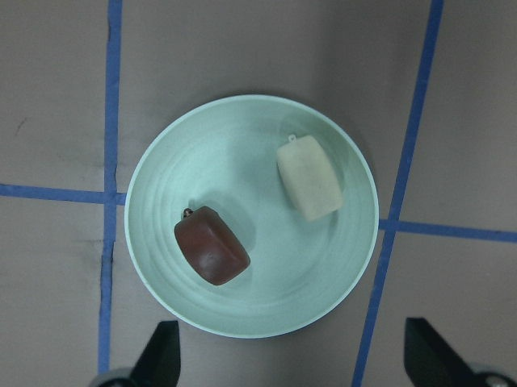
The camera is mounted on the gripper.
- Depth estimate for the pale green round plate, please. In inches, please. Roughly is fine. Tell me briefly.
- It's about 12 inches away.
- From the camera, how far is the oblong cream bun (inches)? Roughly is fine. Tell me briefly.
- I'd say 11 inches.
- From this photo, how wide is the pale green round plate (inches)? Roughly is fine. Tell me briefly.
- Probably around 8 inches.
